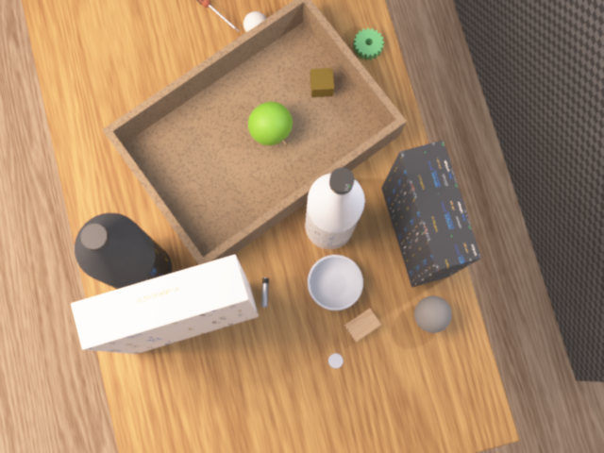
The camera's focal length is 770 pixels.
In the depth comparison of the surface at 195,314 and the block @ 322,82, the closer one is the surface at 195,314.
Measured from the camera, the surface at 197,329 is 1.08 meters away.
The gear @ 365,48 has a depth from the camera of 1.24 meters.
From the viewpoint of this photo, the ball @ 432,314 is 1.13 meters away.
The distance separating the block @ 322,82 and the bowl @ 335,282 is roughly 0.32 meters.
